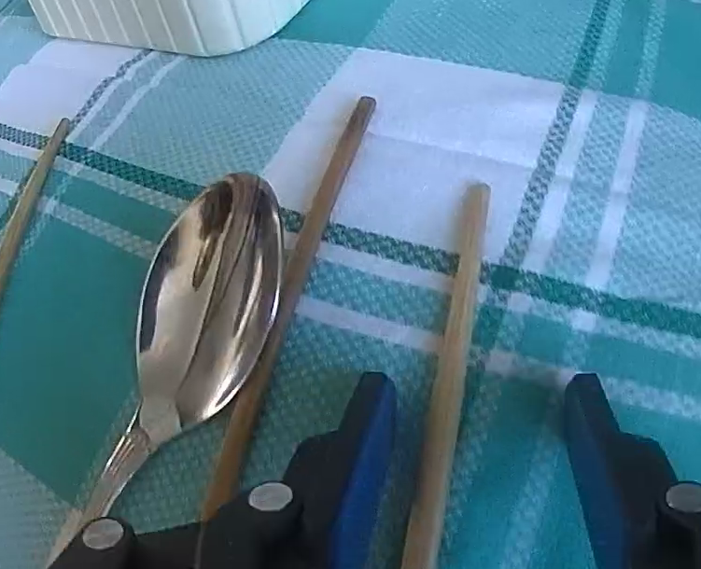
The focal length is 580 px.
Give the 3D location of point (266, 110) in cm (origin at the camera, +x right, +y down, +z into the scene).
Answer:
(-2.9, -5.6, 18.4)

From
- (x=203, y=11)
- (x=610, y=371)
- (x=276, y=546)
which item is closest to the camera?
(x=276, y=546)

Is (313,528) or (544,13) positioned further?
(544,13)

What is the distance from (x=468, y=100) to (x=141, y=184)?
10.8cm

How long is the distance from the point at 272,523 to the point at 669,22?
21.1 centimetres

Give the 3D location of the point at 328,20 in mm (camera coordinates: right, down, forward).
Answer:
(-12, -101, 205)

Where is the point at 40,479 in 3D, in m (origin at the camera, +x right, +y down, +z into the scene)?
(-0.085, 0.052, 0.132)

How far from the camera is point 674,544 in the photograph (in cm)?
6.4

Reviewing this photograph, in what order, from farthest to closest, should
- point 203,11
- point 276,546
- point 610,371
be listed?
point 203,11
point 610,371
point 276,546

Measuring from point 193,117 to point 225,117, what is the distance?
13 millimetres

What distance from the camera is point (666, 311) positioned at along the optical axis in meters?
0.124

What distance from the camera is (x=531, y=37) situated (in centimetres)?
18.2

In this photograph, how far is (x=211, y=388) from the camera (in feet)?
0.418

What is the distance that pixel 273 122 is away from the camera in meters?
0.180

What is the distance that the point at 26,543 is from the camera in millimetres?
123

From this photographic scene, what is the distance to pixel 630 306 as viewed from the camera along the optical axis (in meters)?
0.127

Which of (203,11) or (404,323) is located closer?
(404,323)

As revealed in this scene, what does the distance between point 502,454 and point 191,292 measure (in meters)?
0.078

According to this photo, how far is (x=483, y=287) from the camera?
0.138 m

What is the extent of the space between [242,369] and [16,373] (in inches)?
3.11

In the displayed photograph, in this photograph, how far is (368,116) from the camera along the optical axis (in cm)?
17.2

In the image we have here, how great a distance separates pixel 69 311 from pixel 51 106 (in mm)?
106

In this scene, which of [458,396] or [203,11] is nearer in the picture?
[458,396]
